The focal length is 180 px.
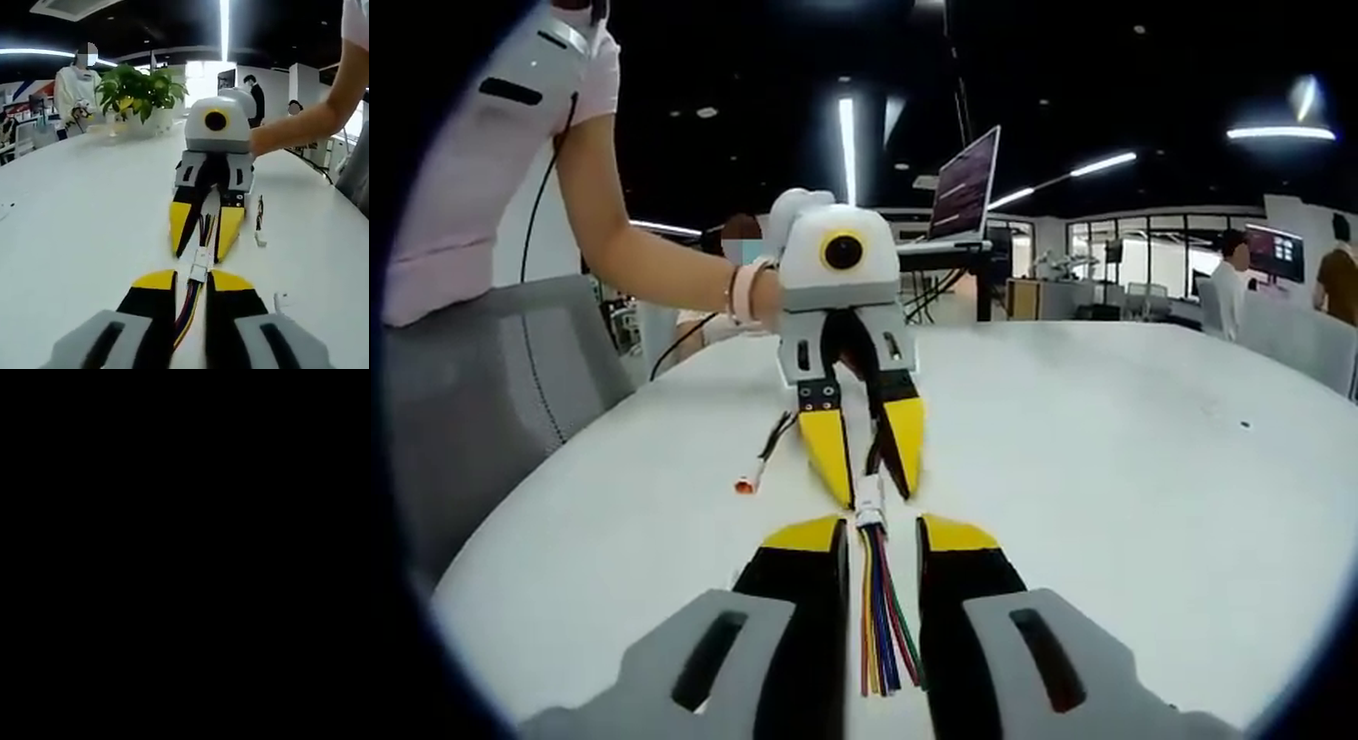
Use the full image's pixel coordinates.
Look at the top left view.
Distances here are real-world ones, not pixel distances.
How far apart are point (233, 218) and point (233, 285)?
6.6 centimetres

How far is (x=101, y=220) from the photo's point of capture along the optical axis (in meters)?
0.19

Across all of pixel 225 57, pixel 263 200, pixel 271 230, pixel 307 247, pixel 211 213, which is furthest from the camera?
pixel 225 57

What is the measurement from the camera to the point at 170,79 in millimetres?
580

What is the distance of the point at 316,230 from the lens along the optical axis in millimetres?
157

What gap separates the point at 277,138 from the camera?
26.5cm

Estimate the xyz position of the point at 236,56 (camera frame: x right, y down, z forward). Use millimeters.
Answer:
(1315, -3415, 3652)

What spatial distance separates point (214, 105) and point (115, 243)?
0.17 metres

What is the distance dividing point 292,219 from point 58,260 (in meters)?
0.26

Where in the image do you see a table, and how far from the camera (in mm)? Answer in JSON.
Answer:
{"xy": [53, 257], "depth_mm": 125}

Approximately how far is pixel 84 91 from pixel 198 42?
3601 millimetres

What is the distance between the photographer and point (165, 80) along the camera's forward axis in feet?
1.86

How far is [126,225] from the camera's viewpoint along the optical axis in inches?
7.11

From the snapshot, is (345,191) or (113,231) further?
(345,191)

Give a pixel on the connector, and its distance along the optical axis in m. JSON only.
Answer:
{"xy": [200, 262], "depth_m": 0.125}

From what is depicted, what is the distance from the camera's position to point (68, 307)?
8.4 cm

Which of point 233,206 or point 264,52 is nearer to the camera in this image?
point 233,206

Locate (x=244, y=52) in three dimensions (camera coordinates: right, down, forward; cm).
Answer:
(144.5, -335.5, 339.5)

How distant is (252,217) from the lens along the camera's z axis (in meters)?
0.19
